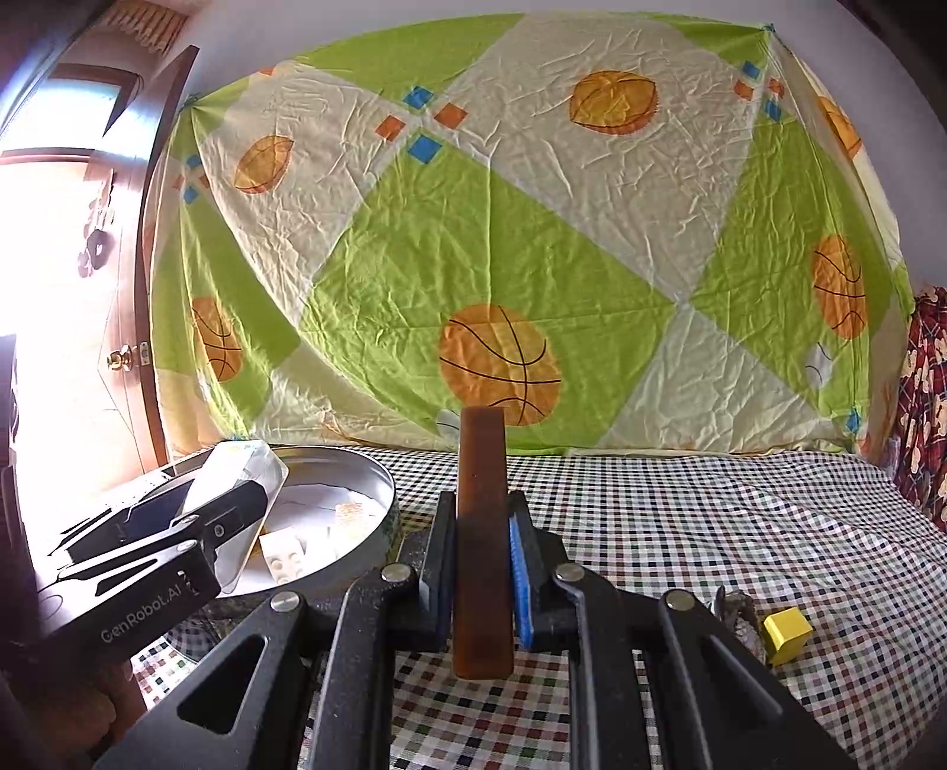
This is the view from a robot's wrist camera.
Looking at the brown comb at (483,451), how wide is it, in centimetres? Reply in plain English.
Edge to edge, the brown comb at (483,451) spans 1.4 centimetres.

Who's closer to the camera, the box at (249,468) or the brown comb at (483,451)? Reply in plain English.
Of the box at (249,468) and the brown comb at (483,451), the one in front from the camera's view is the brown comb.

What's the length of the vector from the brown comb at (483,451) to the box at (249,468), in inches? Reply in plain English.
Measured point to point, the brown comb at (483,451) and the box at (249,468) are 4.6 inches apart.

